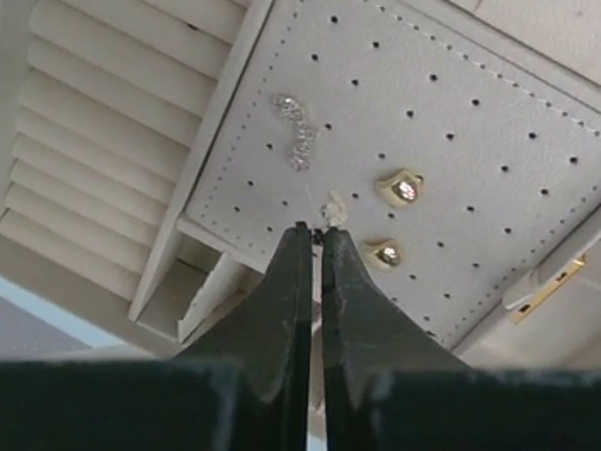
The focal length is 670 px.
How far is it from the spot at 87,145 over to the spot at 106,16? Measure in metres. 0.050m.
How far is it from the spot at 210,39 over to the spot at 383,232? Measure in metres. 0.074m.
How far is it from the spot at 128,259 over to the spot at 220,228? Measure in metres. 0.052m.
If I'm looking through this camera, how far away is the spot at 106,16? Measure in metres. 0.183m.
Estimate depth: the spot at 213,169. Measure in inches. 7.9in.
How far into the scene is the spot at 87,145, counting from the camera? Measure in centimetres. 21.8cm.
